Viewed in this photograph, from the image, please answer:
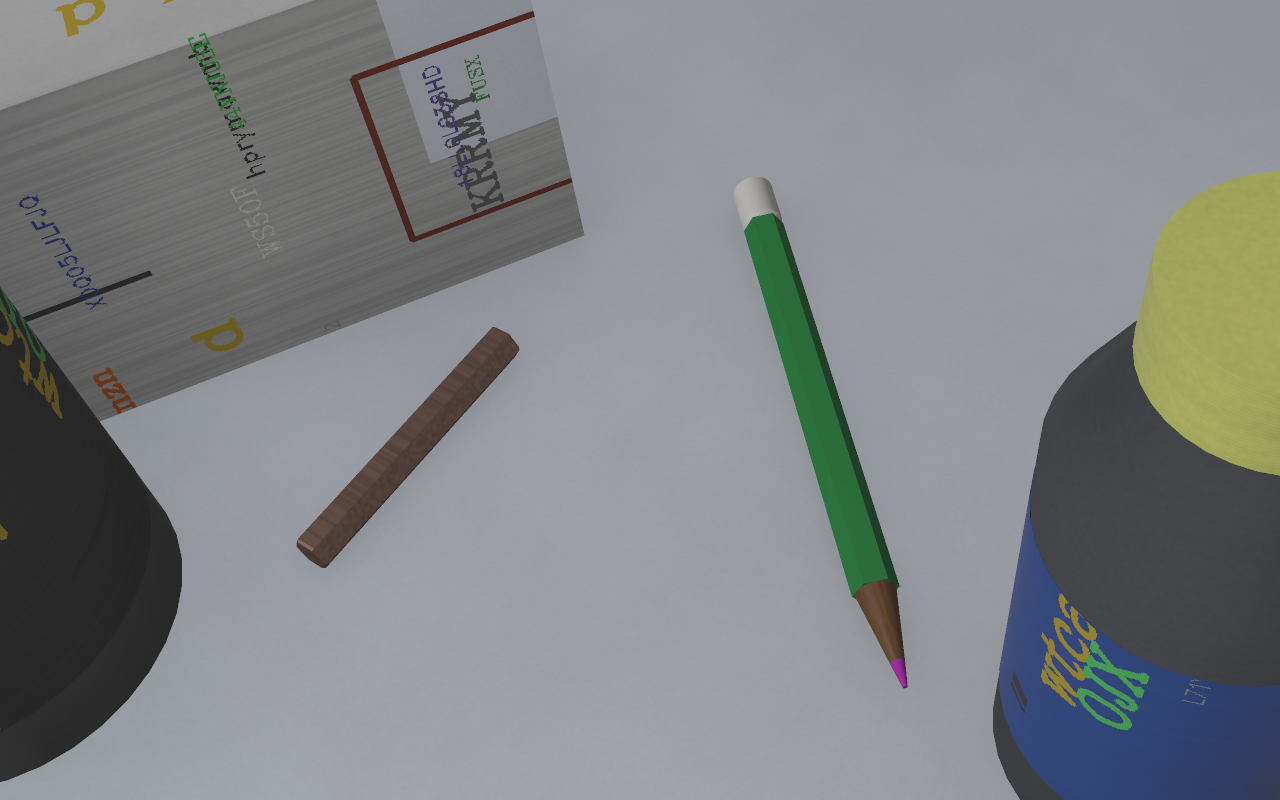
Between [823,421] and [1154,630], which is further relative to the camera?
[823,421]

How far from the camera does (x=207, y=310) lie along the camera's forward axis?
282 millimetres

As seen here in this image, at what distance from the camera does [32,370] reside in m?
0.22

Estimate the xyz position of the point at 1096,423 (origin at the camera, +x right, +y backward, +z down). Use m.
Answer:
(0.052, -0.160, 0.003)

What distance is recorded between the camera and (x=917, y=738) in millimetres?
231

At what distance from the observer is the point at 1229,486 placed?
0.15 meters

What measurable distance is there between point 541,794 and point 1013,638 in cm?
8.3

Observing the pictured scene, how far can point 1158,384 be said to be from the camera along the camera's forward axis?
146 millimetres

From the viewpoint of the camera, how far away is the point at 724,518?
26.1cm

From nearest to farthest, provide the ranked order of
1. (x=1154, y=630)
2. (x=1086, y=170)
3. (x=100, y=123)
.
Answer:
(x=1154, y=630), (x=100, y=123), (x=1086, y=170)

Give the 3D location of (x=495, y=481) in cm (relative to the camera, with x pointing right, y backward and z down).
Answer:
(-2.8, -27.2, 1.6)

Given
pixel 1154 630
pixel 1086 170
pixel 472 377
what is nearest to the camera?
pixel 1154 630

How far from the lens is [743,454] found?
0.27 metres

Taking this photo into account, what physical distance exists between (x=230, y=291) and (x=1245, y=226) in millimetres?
197

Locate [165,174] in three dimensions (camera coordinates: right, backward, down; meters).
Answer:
(-0.085, -0.255, -0.041)

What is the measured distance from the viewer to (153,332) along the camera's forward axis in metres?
0.28

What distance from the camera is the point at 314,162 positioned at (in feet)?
0.87

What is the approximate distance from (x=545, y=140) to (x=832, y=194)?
65 millimetres

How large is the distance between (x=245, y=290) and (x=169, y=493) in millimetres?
43

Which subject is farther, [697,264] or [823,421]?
[697,264]

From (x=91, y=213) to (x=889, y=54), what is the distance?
0.18 meters

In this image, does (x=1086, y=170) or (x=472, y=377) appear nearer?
(x=472, y=377)

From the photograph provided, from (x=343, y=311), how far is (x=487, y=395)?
1.48 inches
